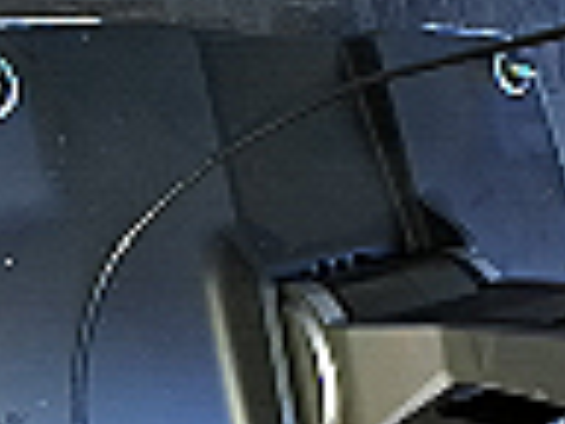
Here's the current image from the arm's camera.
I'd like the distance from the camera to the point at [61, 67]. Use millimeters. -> Somewhere near 415 mm.
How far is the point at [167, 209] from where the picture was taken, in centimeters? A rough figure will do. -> Approximately 42 cm.
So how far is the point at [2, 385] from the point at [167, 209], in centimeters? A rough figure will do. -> Somewhere around 17 cm.
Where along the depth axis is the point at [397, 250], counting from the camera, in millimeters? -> Its depth is about 524 mm.
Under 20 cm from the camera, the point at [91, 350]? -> Nope.
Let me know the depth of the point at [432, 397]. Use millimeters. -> Depth: 279 mm.
